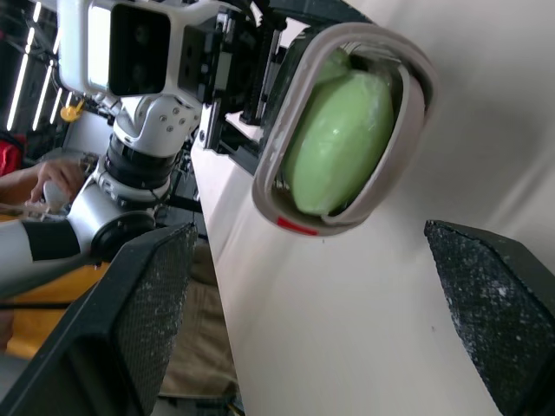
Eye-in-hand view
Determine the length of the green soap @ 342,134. Approx. 0.047 meters.
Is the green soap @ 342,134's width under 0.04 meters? Yes.
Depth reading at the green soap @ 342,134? Approx. 0.098 meters.
